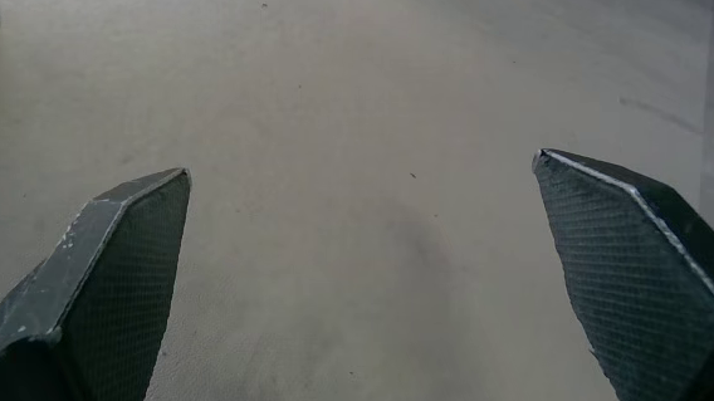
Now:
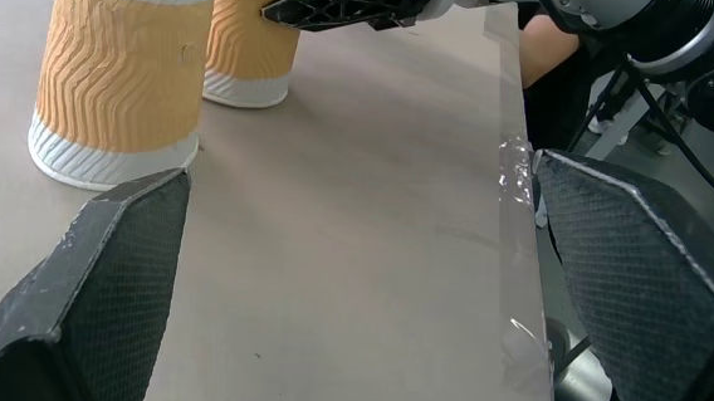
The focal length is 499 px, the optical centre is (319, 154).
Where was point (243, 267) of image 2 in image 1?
[389, 87]
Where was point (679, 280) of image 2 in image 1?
on the gripper
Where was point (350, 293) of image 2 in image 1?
[504, 134]
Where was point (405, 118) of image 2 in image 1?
out of view
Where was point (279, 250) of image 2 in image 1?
[429, 81]
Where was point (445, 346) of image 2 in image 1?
hidden
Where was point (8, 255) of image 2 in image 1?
[161, 37]
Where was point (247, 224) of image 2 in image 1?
[396, 52]
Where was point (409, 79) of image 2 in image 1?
out of view
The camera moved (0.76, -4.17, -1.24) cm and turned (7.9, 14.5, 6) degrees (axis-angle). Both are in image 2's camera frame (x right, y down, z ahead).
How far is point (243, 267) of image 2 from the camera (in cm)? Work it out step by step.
Match in image 1: (389, 87)
Lens distortion: small
Without the rotation = (389, 87) rotated by (-7.9, -14.5, -6) degrees = (258, 156)
Disparity in y = 156 - 267 = -111 px
Pixels from centre = 156 - 154 = 2 px
Depth = (focal length * move down - pixels from centre * move ahead) / disparity = (499 * (-4.17) - 2 * (-1.24)) / (-111) = (-2080.83 - (-2.48)) / (-111) = -2078.35 / (-111) = 18.7 cm
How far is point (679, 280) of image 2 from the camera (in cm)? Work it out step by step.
Match in image 1: it moves with the camera, so can't triangulate
Estimated depth ~ 6.1 cm
